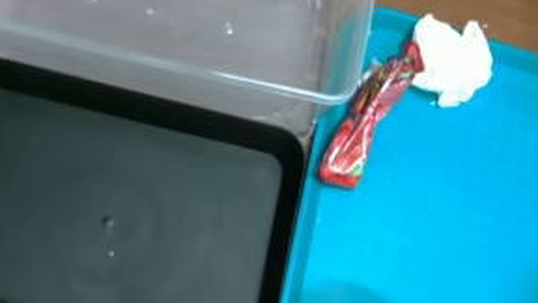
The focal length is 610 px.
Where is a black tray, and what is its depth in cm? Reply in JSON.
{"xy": [94, 201], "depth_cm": 45.8}
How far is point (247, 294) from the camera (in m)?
0.461
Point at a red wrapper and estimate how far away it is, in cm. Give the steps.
Location: (348, 154)
Opposite edges: (331, 183), (411, 42)
Span in the image = sqrt((411 - 331)^2 + (183 - 42)^2) = 162 px
Physical span ≈ 14.1 cm
Depth = focal length * physical span / span in the image = 610 * 14.1 / 162 = 53.1 cm
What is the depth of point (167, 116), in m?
0.480
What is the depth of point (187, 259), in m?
0.459
